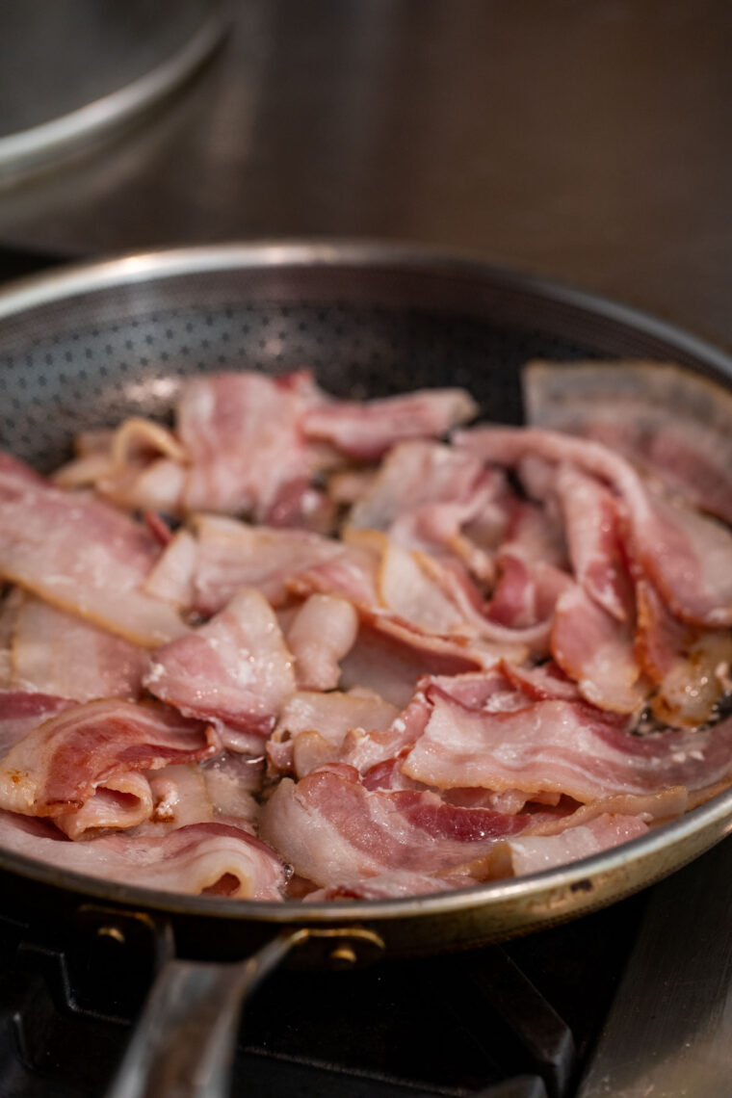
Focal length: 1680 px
what is distance between the curled bacon piece at pixel (228, 667) and the raw bacon strip at pixel (373, 830)
A: 3.7 inches
B: 6.8 inches
Answer: A
From this photo, how wide is the curled bacon piece at pixel (228, 667)?
A: 2.7 inches
B: 4.0 inches
C: 1.8 inches
D: 5.9 inches
Answer: C
